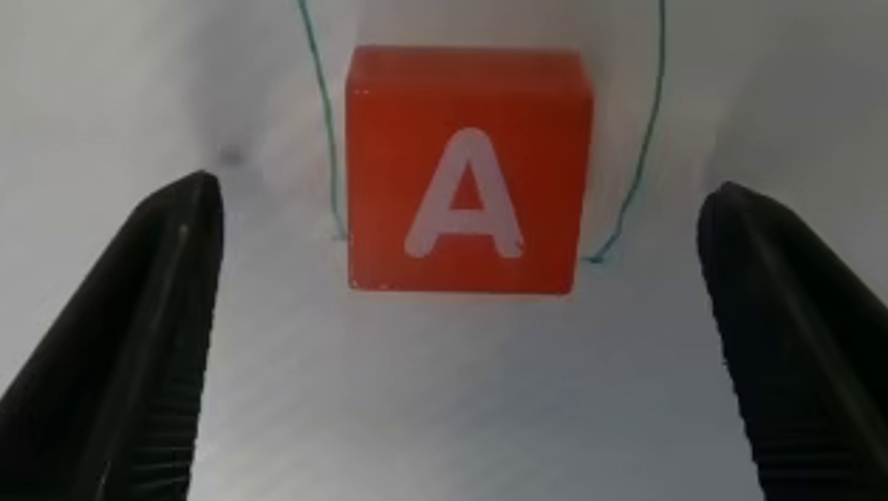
Operator: Is the breadth of the block smaller than 4 cm? Write 1 for yes and 0 for no.
Robot: 1
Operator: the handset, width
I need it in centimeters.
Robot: I can't find the handset in this picture.
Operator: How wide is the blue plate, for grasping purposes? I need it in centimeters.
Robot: This image doesn't seem to have a blue plate in it.
